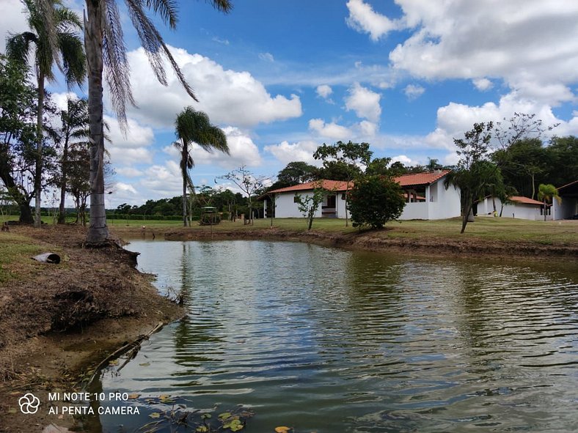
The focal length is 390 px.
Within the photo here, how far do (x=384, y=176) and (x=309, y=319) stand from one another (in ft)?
78.7

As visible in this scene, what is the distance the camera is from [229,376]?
5.21 meters

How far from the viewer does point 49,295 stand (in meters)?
6.35

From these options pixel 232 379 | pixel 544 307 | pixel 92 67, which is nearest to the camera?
pixel 232 379

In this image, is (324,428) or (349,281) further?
(349,281)

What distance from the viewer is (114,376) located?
5141 millimetres

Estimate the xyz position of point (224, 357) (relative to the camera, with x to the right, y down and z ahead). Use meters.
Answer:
(-0.98, 2.15, 6.02)

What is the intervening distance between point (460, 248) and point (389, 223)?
1441cm

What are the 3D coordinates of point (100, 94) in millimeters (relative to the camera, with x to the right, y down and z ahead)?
(-5591, -3604, 11680)

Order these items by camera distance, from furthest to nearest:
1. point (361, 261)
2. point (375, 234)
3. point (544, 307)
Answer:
point (375, 234) > point (361, 261) > point (544, 307)

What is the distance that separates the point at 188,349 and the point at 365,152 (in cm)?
3415

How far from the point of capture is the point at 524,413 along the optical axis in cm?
415

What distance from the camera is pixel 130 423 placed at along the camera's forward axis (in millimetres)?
3959

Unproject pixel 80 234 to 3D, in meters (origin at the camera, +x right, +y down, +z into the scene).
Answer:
(-10.38, 0.91, 19.62)

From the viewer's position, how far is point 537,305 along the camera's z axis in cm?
934

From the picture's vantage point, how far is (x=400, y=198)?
29.2 metres

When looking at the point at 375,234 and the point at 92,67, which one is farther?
the point at 375,234

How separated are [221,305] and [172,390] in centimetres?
491

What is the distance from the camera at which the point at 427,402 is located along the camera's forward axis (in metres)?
4.44

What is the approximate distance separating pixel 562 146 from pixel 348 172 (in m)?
46.6

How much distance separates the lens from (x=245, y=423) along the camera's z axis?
3.96 m

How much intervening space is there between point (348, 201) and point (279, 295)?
2175cm

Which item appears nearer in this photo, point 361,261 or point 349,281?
point 349,281
